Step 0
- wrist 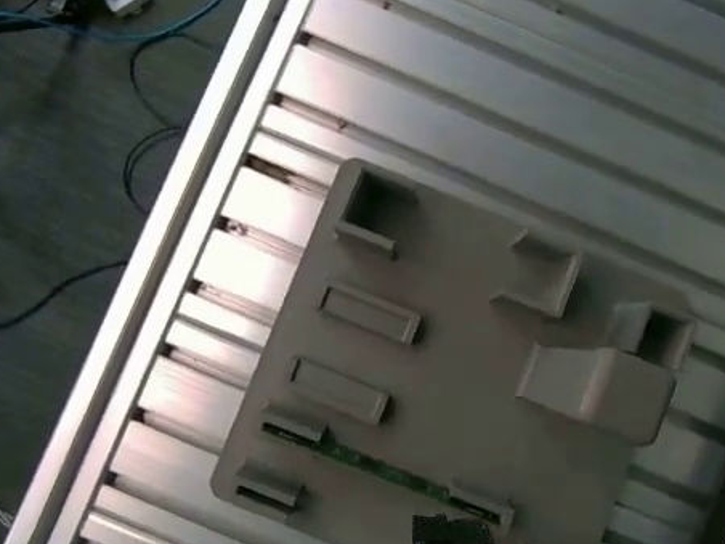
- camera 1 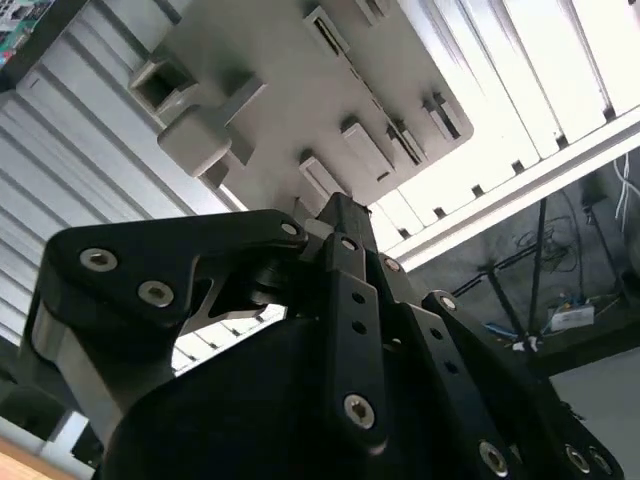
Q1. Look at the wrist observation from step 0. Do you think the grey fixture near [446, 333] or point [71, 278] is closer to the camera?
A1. the grey fixture near [446, 333]

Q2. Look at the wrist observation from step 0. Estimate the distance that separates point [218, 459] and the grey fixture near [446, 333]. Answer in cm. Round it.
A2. 15 centimetres

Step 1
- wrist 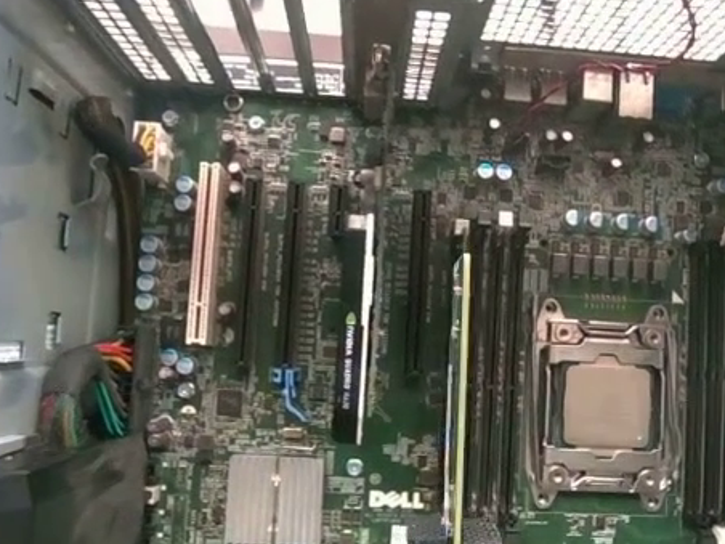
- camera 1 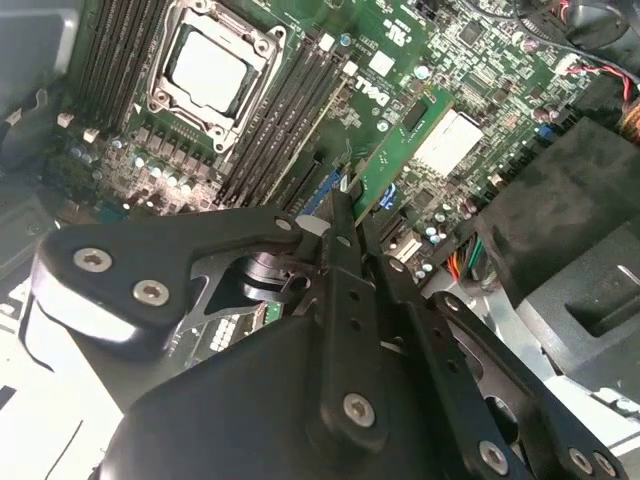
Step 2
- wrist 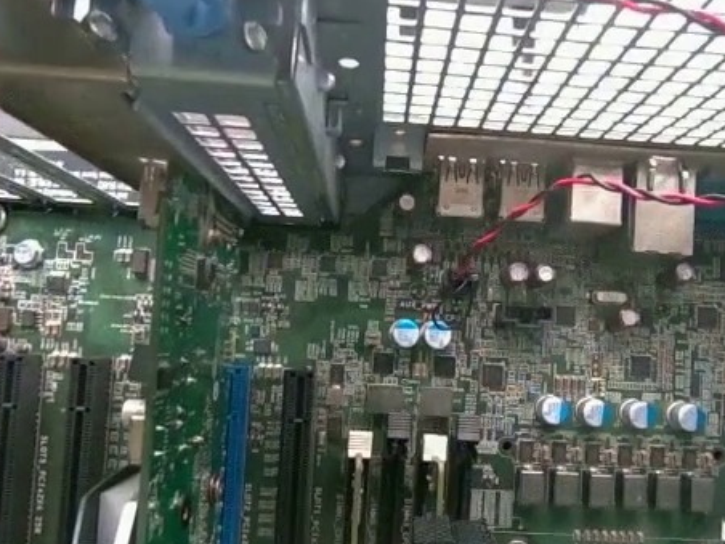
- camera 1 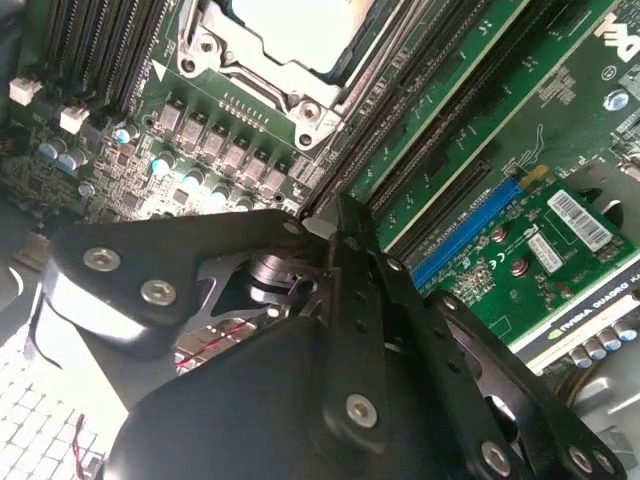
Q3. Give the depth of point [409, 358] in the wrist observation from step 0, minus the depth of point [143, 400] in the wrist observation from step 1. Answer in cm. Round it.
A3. 6 centimetres

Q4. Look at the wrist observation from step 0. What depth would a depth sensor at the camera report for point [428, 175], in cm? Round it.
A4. 37 centimetres

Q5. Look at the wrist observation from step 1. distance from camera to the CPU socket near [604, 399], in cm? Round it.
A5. 30 centimetres

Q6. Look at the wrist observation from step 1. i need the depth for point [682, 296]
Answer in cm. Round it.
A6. 31 centimetres

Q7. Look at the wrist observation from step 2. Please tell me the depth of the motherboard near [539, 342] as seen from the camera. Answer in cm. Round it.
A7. 19 centimetres

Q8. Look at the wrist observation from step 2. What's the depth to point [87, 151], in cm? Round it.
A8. 12 centimetres

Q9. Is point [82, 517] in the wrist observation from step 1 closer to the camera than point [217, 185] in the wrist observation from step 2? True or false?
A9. false

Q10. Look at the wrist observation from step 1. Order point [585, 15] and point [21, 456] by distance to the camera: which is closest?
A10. point [21, 456]

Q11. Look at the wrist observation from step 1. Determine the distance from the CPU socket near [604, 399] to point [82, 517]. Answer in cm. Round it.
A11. 23 centimetres

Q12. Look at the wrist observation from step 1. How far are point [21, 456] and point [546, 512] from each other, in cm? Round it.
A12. 23 centimetres

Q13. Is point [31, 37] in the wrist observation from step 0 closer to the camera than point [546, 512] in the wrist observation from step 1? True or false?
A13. false

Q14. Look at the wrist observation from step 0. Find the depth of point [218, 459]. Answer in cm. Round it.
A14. 36 centimetres

